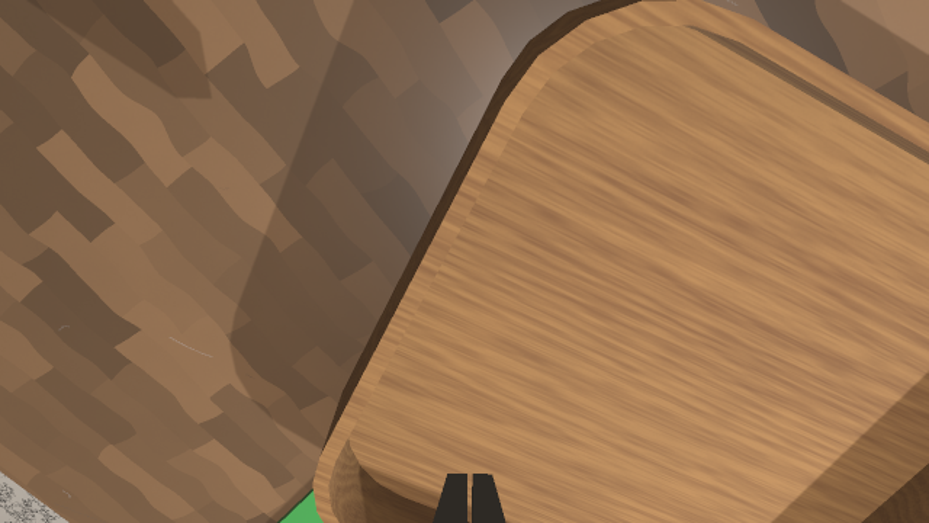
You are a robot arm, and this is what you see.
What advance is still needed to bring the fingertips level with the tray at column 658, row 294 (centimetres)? 7.7
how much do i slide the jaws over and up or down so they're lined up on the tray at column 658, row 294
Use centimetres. 6.2 to the right; 1.0 up
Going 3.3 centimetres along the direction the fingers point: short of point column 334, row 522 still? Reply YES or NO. YES
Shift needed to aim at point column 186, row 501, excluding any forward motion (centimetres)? 12.2 to the left; 9.8 down
